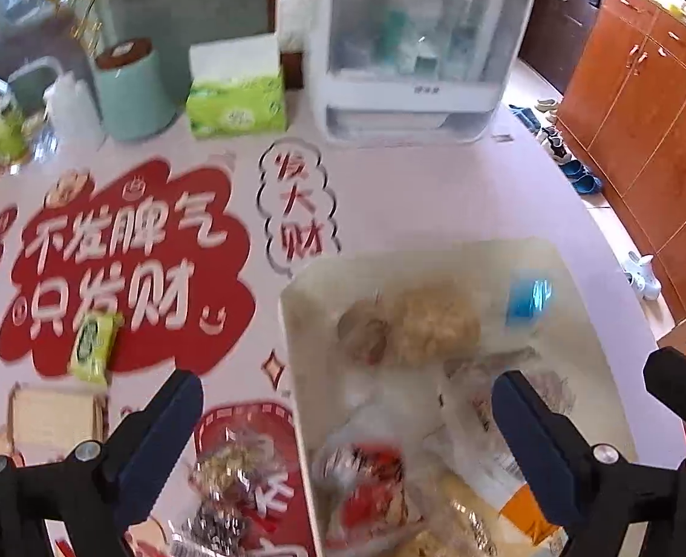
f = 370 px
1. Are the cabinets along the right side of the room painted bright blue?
No, the cabinets are a reddish-brown wood color.
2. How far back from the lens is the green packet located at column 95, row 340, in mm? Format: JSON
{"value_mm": 285}
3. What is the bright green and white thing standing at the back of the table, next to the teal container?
It looks like a pack of tissues.
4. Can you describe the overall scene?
A gripper reaches over a table covered with a pale pink surface decorated with red patches and Chinese writing. A cream bin holding wrapped items sits on the table, with more small packets beside it and household items toward the back. Wooden cabinets and shoes on the floor are visible to the right.
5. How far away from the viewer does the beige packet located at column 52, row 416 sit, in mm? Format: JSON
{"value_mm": 253}
